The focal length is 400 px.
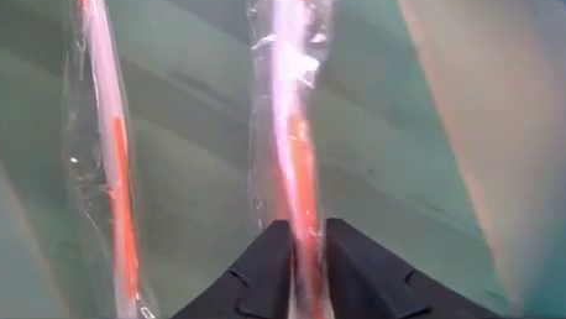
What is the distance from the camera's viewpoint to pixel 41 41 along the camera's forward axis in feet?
0.446

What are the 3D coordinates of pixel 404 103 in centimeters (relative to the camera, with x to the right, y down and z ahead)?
(5.1, -2.3, 16.8)

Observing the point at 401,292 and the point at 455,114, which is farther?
the point at 455,114

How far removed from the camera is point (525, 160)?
6.62 inches

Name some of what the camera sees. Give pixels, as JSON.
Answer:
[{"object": "wrapped orange-handled toothbrush", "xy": [291, 127]}]

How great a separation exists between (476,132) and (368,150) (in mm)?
47

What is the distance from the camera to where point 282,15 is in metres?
0.144

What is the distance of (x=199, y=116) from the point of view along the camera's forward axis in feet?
0.480

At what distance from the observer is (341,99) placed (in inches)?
6.31

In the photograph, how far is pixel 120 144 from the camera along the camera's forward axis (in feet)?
0.462

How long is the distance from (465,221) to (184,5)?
144mm

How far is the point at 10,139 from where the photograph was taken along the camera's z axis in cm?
13.3

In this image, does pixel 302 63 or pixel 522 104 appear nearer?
pixel 302 63

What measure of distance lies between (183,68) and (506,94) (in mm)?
130

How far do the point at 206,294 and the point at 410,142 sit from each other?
12.7 cm

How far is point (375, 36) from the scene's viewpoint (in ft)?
0.537

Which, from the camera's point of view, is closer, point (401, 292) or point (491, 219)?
point (401, 292)

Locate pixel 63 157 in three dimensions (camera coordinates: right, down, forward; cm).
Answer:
(-7.6, -0.1, 13.7)
